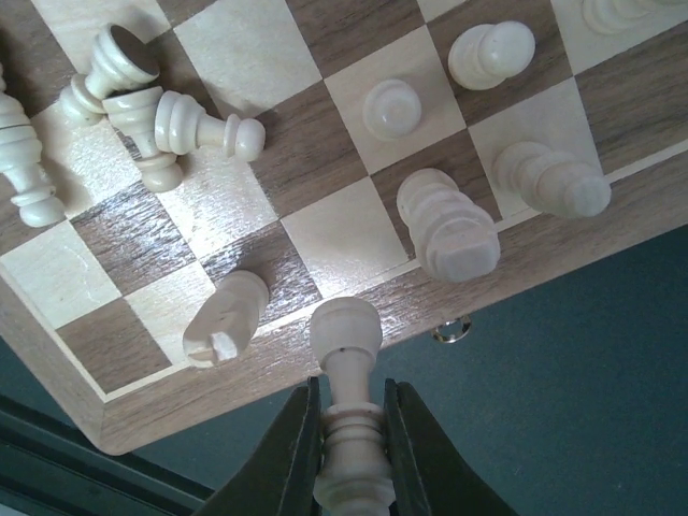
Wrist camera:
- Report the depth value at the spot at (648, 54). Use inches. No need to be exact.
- about 4 inches
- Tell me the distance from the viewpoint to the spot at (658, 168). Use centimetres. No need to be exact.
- about 12 centimetres
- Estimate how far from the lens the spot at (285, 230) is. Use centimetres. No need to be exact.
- about 13 centimetres
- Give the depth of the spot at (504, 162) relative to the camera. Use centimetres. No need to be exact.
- about 12 centimetres
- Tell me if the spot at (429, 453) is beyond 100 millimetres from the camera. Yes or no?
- no
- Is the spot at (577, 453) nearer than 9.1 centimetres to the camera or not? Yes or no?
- no
